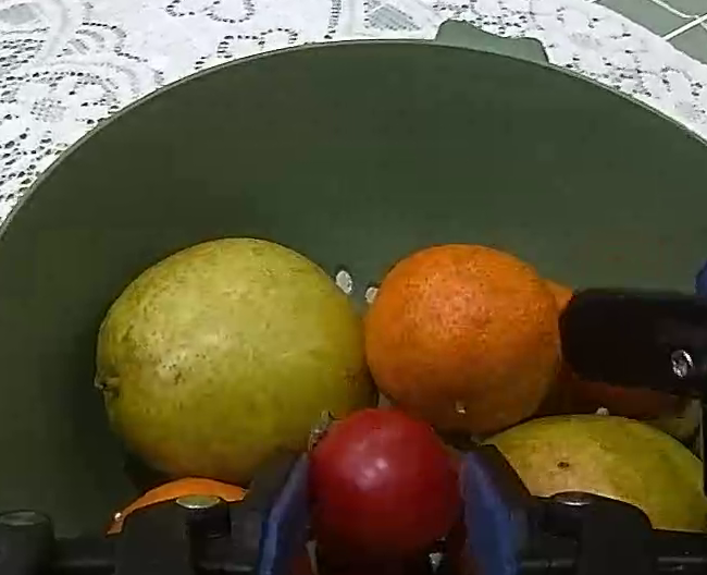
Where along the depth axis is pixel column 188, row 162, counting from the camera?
Somewhere near 20.8 cm.

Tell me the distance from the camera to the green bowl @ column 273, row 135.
The camera is 22.0 cm from the green bowl @ column 273, row 135.

